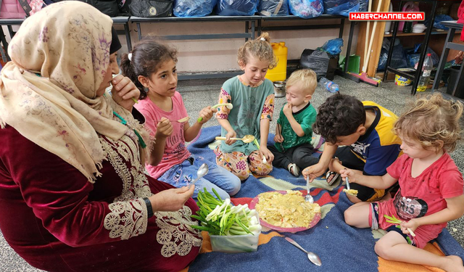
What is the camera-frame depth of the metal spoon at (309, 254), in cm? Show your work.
Edge pixels: (287, 236), (320, 266)
Physical size parallel to the image plane ~ 22.8 cm
Size in pixels = sqrt((320 - 287)**2 + (266 - 236)**2) = 45 px
Focal length ~ 280 px
Depth = focal length * physical size / size in pixels = 280 * 22.8 / 45 = 141.9 cm
